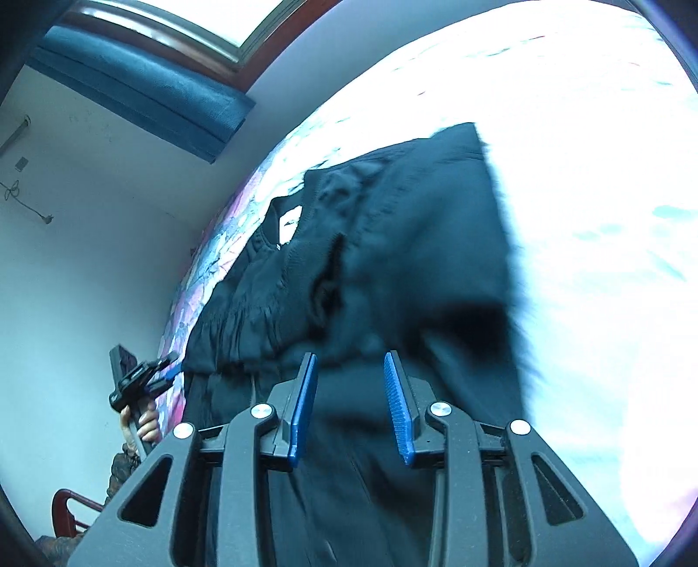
Is the spot at (x=335, y=133) located more distant from the camera compared to the jacket at (x=419, y=253)? Answer: Yep.
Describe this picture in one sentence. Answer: A wrist or hand-held camera looks past a gripper with two blue-padded jaws at a dark garment spread on a pale, colourfully patterned bed, while a hand at the left holds another gripper near it.
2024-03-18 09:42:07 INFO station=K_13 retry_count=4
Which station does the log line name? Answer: The log line names station K_13.
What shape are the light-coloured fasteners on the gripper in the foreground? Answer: They are round.
